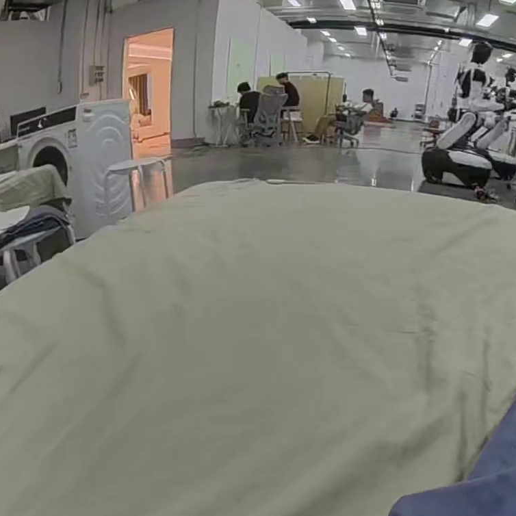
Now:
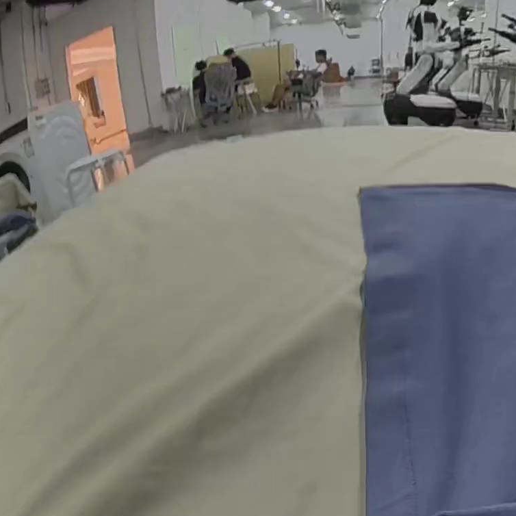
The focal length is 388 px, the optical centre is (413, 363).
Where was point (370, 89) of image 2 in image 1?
[410, 134]
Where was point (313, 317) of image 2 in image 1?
[347, 444]
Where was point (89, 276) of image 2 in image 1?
[122, 330]
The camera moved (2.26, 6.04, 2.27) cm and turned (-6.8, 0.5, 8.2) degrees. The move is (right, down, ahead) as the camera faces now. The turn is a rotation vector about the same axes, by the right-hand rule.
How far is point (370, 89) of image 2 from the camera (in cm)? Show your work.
In image 1: (410, 134)
Lens distortion: too large to triangulate
Estimated depth ≈ 622.8 cm
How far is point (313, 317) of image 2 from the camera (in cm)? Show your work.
In image 1: (347, 444)
Lens distortion: small
Corrected for the turn = (347, 444) rotated by (6.8, -0.5, -8.2) degrees = (354, 406)
Parallax in y = 406 − 317 = 89 px
Pixels from centre = 406 − 363 = 43 px
Depth = (focal length × move down − pixels from centre × move ahead) / parallax = (388 × 6.04 − 43 × 2.27) / 89 = (2343.52 − 97.61) / 89 = 2245.91 / 89 = 25.2 cm
